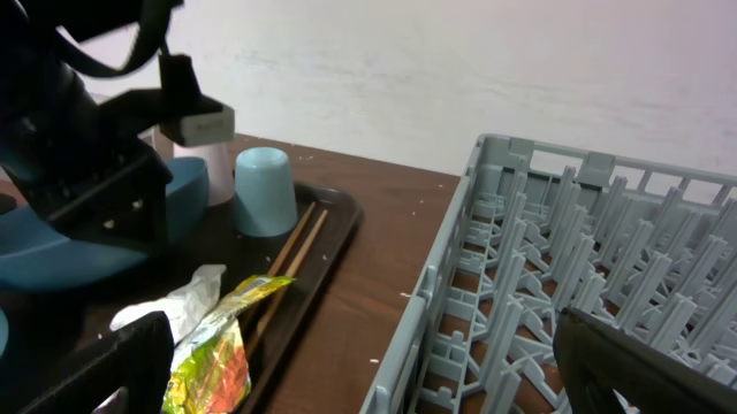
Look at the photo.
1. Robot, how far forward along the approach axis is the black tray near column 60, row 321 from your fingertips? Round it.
About 16 cm.
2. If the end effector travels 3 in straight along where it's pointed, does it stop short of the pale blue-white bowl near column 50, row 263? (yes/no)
yes
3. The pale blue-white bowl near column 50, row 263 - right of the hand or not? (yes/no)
no
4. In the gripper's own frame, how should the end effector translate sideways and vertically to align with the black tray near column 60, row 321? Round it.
The alignment correction needed for the black tray near column 60, row 321 in the tool frame is 25 cm left and 14 cm down.
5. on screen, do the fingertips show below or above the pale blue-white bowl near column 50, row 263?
The fingertips appear below the pale blue-white bowl near column 50, row 263 in the photo.
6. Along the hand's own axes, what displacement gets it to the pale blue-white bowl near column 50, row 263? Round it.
It's 24 cm left, 8 cm down and 16 cm forward in the gripper's frame.
